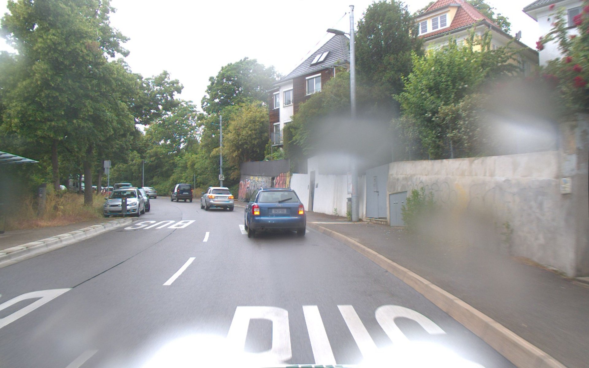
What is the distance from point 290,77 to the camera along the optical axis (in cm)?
4723

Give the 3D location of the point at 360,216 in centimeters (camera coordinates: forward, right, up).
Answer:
(2046, 254, -138)

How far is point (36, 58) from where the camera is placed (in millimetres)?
21072

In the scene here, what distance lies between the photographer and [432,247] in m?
11.1

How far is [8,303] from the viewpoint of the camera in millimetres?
6543

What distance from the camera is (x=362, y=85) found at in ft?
71.0

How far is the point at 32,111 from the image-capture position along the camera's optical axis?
64.8ft

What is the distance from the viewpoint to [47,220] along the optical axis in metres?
20.2

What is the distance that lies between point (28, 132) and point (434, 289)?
18617 millimetres

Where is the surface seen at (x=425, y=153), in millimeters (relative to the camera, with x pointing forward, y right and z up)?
(14755, 3773, 777)

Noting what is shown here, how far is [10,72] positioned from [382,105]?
634 inches

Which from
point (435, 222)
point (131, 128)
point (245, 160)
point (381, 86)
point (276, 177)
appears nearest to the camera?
point (435, 222)

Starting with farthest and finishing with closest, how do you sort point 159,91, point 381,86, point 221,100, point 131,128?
point 221,100
point 159,91
point 131,128
point 381,86

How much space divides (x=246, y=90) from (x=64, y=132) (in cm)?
4242

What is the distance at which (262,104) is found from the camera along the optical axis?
52322 millimetres

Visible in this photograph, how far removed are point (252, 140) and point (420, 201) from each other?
35.4 metres

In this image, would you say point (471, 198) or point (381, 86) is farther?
point (381, 86)

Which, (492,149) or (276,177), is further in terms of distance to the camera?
(276,177)

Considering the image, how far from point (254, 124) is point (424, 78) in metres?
35.4

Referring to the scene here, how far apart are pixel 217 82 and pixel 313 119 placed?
146 ft

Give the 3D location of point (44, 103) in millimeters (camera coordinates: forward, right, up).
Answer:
(20086, -10311, 3006)

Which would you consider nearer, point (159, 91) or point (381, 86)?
point (381, 86)

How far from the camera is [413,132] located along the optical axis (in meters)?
15.0
